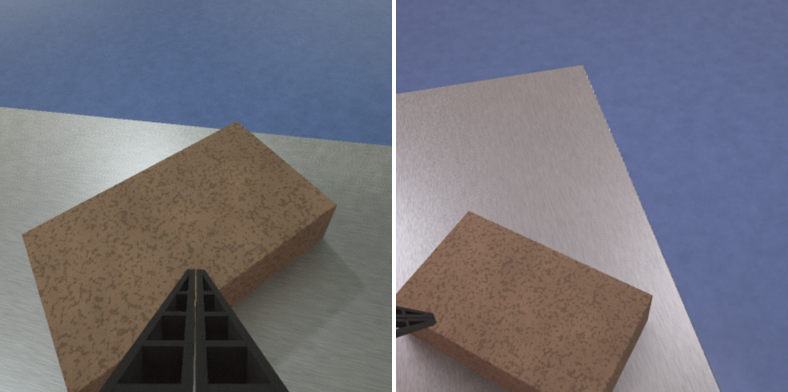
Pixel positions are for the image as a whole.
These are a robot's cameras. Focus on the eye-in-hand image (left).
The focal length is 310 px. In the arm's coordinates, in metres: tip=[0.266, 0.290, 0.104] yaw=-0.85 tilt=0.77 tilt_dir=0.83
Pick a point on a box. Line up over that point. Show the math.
Box: pixel (162, 235)
Spot straight below the gripper: (212, 339)
Error right in the image ≈ -0.036 m
Error up in the image ≈ 0.065 m
Image right, in the arm's axes = (cos(yaw), sin(yaw)) = (cos(-0.85), sin(-0.85)) = (0.660, -0.751)
Image up, in the arm's axes = (-sin(yaw), cos(yaw)) = (0.751, 0.660)
Move = error right × image right + error up × image up = -0.036 × (0.660, -0.751) + 0.065 × (0.751, 0.660) = (0.025, 0.070) m
New position = tip + move = (0.266, 0.290) + (0.025, 0.070) = (0.291, 0.360) m
Length of the move = √(0.025² + 0.070²) = 0.074 m
Lined up to begin with (within 0.02 m)? 0.074 ≥ 0.02, so no
